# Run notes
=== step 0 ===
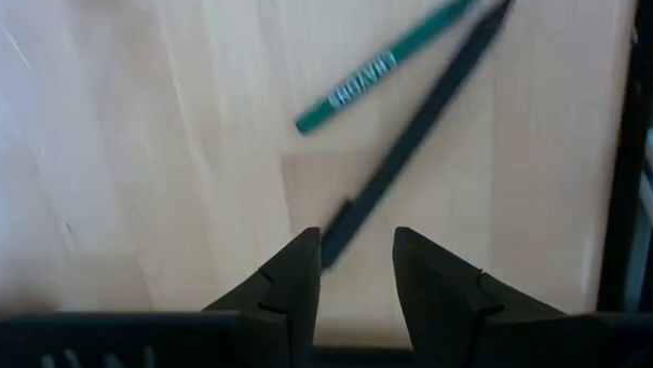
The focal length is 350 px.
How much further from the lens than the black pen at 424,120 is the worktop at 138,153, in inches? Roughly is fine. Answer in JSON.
{"value_in": 1}
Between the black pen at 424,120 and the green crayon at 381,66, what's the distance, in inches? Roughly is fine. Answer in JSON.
{"value_in": 1}
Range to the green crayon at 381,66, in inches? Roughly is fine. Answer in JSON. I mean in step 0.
{"value_in": 6}
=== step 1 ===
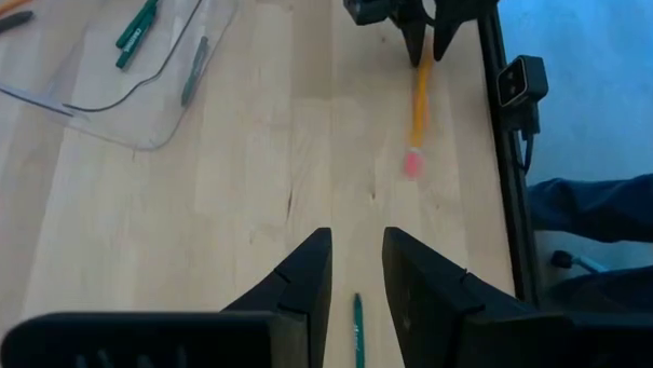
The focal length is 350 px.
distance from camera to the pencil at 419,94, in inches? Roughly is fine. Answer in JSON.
{"value_in": 16}
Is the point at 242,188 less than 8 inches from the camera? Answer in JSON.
{"value": false}
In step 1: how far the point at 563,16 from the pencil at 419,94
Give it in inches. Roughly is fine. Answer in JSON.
{"value_in": 57}
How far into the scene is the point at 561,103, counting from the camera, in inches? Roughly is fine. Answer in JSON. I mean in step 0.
{"value_in": 6}
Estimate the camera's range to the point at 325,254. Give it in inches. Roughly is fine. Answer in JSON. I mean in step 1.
{"value_in": 3}
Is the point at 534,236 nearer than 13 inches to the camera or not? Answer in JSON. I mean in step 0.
{"value": true}
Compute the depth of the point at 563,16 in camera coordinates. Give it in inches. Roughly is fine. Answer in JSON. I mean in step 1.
{"value_in": 56}
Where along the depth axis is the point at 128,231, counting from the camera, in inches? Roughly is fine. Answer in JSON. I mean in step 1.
{"value_in": 13}
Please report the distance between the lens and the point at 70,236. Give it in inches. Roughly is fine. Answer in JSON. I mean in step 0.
{"value_in": 8}
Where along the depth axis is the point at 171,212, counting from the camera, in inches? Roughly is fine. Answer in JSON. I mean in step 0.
{"value_in": 7}
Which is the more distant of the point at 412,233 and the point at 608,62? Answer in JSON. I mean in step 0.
{"value": "point at 608,62"}
